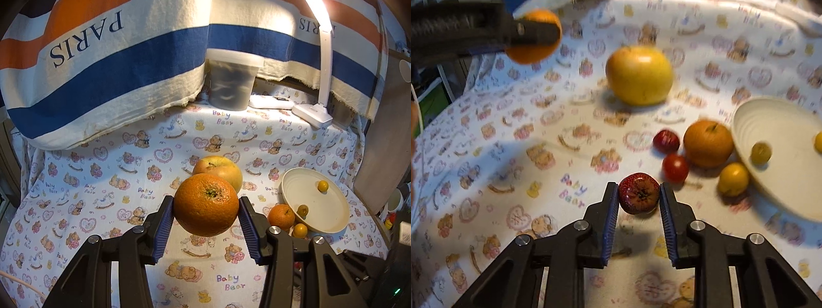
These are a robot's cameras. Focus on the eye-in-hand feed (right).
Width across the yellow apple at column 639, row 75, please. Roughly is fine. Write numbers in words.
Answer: Nine centimetres.
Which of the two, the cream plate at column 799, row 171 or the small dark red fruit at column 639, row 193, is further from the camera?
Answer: The cream plate.
